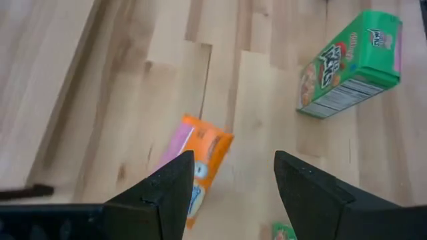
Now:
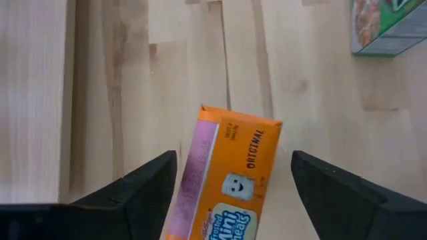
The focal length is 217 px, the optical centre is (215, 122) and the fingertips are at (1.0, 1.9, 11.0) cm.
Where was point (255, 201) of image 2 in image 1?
[207, 179]
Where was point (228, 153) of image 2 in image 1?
[196, 147]
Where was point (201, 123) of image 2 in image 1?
[184, 125]
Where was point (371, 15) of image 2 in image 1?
[310, 86]
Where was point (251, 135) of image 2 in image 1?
[213, 138]
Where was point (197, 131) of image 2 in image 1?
[180, 129]
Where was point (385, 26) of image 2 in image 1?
[316, 96]
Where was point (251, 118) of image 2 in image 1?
[215, 128]
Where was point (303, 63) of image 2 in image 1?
[262, 108]
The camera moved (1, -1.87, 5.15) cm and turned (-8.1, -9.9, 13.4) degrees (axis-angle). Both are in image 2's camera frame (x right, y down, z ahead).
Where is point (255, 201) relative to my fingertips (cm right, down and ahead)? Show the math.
Match in image 1: (207, 179)
Lens distortion: small
Corrected for the turn = (207, 179) rotated by (8.1, 9.9, -13.4) degrees = (254, 144)
Disparity in y = 144 - 201 = -57 px
Pixels from centre = 144 - 122 = 22 px
Depth = (focal length * move down - pixels from centre * move ahead) / disparity = (217 * (-1.87) - 22 * 5.15) / (-57) = (-405.79 - 113.3) / (-57) = -519.09 / (-57) = 9.1 cm
Right of the camera = (x - centre x) * depth / focal length = (255 - 215) * 9.1 / 217 = 1.7 cm
Down from the camera = (y - centre y) * depth / focal length = (201 - 122) * 9.1 / 217 = 3.3 cm
Offset = (right, down, depth) - fingertips = (1.7, 3.3, 9.1) - (1.0, 1.9, 11.0) = (0.7, 1.4, -1.9) cm
Is that point where the fingertips would close? yes
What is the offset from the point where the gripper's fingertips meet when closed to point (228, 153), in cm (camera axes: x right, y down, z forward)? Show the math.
Match in image 1: (196, 147)
Lens distortion: small
Corrected for the turn = (196, 147) rotated by (8.1, 9.9, -13.4) degrees = (236, 116)
Disparity in y = 116 - 153 = -37 px
Pixels from centre = 116 - 122 = -6 px
Depth = (focal length * move down - pixels from centre * move ahead) / disparity = (217 * (-1.87) - (-6) * 5.15) / (-37) = (-405.79 - (-30.9)) / (-37) = -374.89 / (-37) = 10.1 cm
Right of the camera = (x - centre x) * depth / focal length = (228 - 215) * 10.1 / 217 = 0.6 cm
Down from the camera = (y - centre y) * depth / focal length = (153 - 122) * 10.1 / 217 = 1.4 cm
Offset = (right, down, depth) - fingertips = (0.6, 1.4, 10.1) - (1.0, 1.9, 11.0) = (-0.4, -0.5, -0.9) cm
Is that point where the fingertips would close? yes
